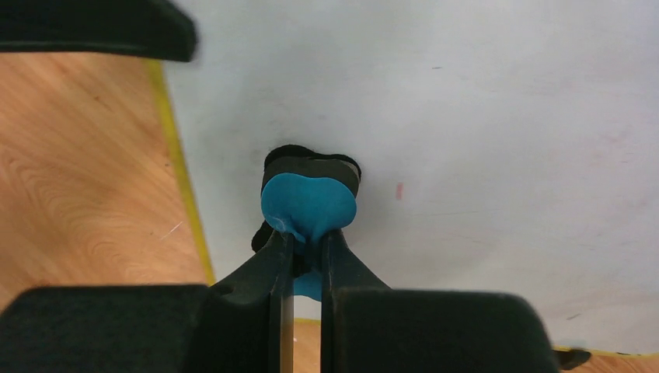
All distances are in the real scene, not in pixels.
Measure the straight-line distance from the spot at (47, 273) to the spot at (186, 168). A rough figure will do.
21 cm
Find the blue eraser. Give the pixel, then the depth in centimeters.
(308, 203), 12 cm
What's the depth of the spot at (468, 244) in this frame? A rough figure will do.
17 cm
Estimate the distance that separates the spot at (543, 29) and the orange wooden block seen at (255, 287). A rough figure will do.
I can't spot any orange wooden block.
